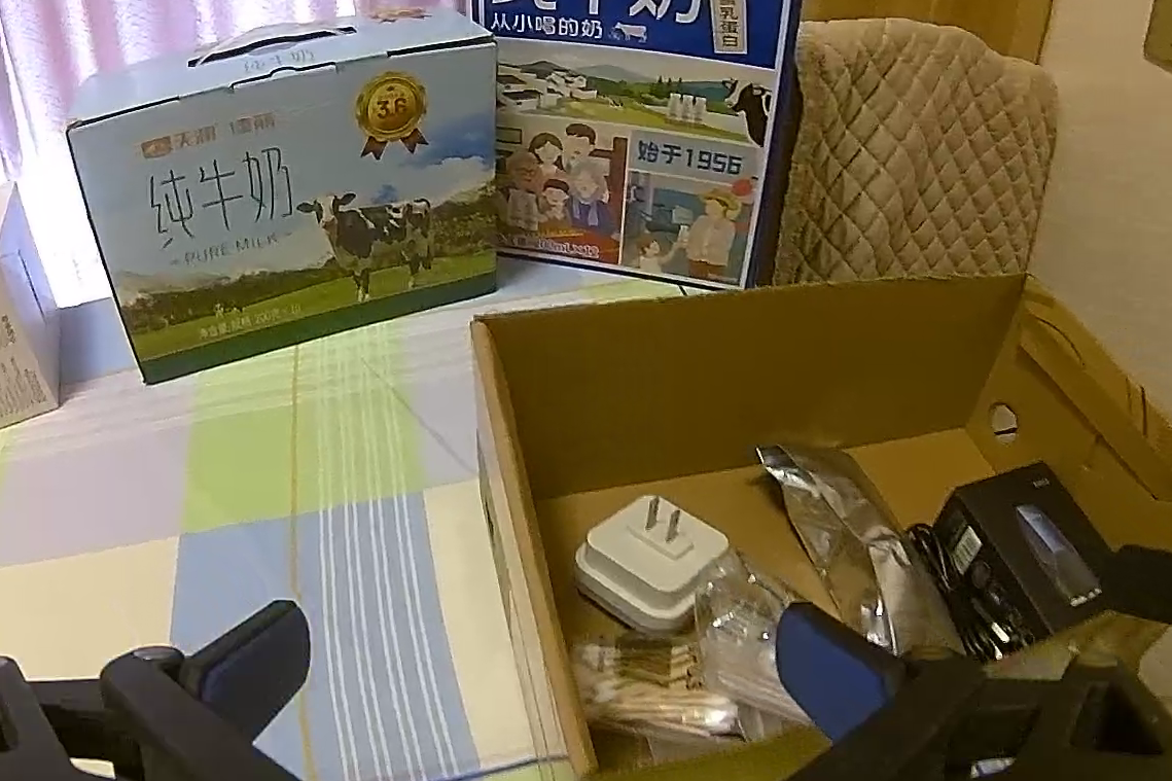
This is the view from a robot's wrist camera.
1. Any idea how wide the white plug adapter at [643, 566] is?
Probably around 5.7 centimetres.
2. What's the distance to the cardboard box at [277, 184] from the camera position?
Around 44.0 centimetres.
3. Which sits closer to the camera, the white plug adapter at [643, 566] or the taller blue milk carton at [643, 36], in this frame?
The white plug adapter, I think.
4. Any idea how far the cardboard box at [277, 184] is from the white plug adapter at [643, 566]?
roughly 31.5 centimetres
